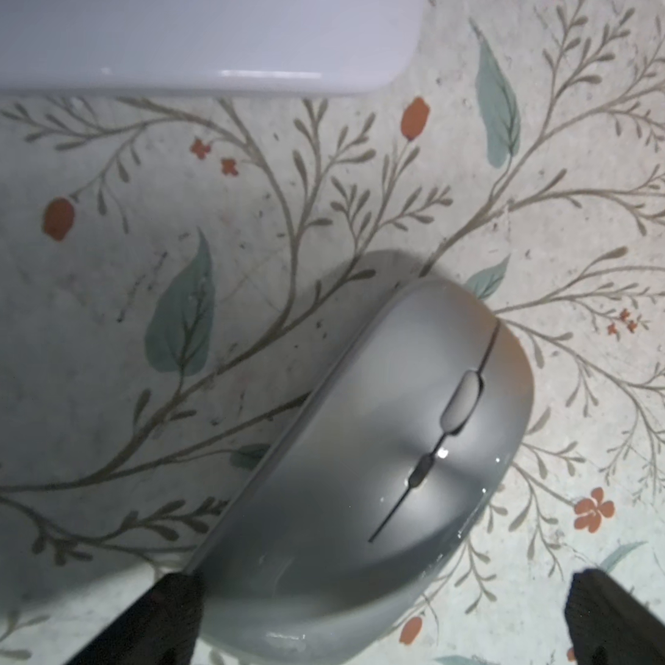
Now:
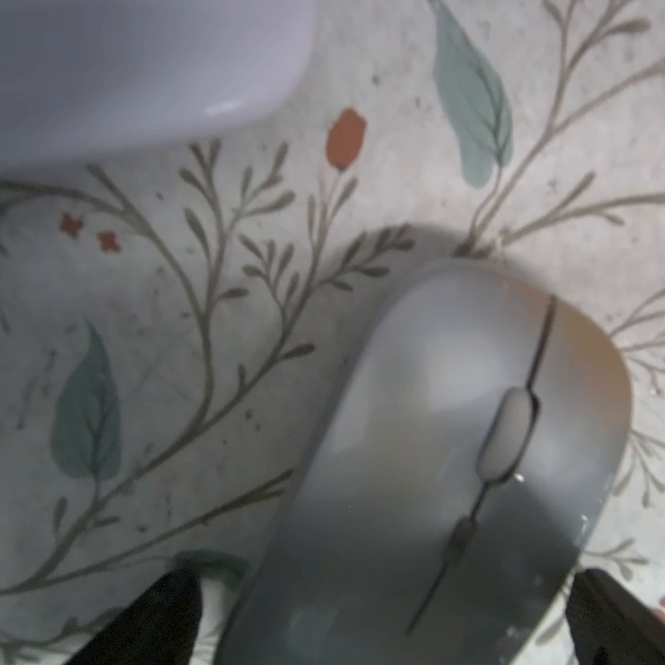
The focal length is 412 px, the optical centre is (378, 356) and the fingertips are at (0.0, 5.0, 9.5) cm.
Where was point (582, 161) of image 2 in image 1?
[559, 161]
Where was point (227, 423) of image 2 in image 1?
[301, 330]
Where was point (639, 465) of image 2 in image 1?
[582, 383]
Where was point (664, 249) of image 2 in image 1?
[603, 228]
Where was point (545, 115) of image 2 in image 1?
[540, 125]
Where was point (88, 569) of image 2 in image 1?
[158, 461]
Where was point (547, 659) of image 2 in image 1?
[515, 543]
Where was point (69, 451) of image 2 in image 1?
[161, 345]
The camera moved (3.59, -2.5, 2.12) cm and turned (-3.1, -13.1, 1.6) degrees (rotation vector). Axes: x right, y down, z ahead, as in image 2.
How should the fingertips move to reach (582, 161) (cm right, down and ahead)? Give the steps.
Match in image 1: (559, 161)
Lens distortion: small
Corrected for the turn = (559, 161) rotated by (3.1, 13.1, -1.6) degrees = (687, 95)
Disparity in x = 687 - 582 = 105 px
Pixels from centre = 687 - 378 = 309 px
Depth = (focal length * move right - pixels from centre * move ahead) / disparity = (412 * 3.59 - 309 * 2.12) / 105 = (1479.08 - 655.08) / 105 = 824 / 105 = 7.8 cm
Right of the camera ≈ 3.9 cm
Down from the camera ≈ -3.5 cm
From the fingertips = (right, down, depth) - fingertips = (3.9, -3.5, 7.8) - (0.0, 5.0, 9.5) = (3.9, -8.5, -1.7) cm
Is that point where the fingertips would close? no
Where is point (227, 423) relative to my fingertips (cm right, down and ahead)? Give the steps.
Match in image 1: (301, 330)
Lens distortion: small
Corrected for the turn = (301, 330) rotated by (3.1, 13.1, -1.6) degrees = (395, 309)
Disparity in x = 395 - 227 = 168 px
Pixels from centre = 395 - 378 = 17 px
Depth = (focal length * move right - pixels from centre * move ahead) / disparity = (412 * 3.59 - 17 * 2.12) / 168 = (1479.08 - 36.04) / 168 = 1443.04 / 168 = 8.6 cm
Right of the camera = (x - centre x) * depth / focal length = (227 - 378) * 8.6 / 412 = -3.2 cm
Down from the camera = (y - centre y) * depth / focal length = (423 - 356) * 8.6 / 412 = 1.4 cm
From the fingertips = (right, down, depth) - fingertips = (-3.2, 1.4, 8.6) - (0.0, 5.0, 9.5) = (-3.2, -3.6, -0.9) cm
Is that point where the fingertips would close? no
